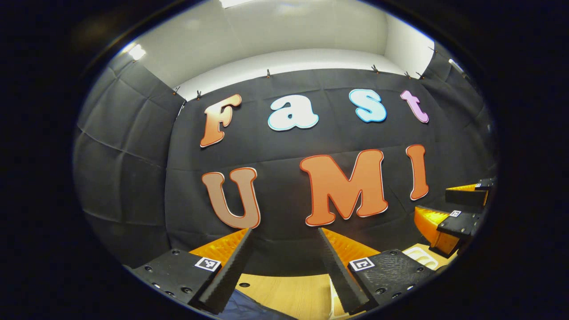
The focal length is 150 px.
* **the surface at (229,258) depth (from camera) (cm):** 7.7
